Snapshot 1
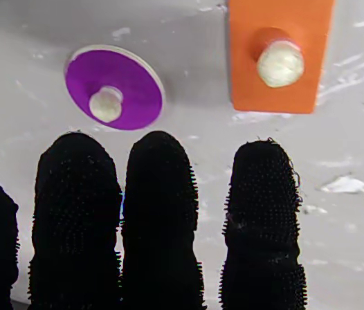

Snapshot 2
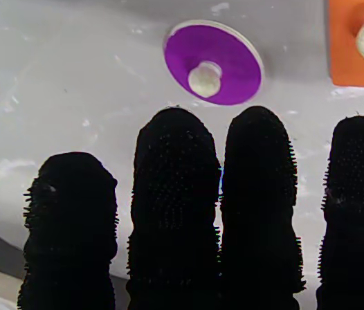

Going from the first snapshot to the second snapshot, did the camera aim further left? yes
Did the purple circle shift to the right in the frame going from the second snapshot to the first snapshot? no
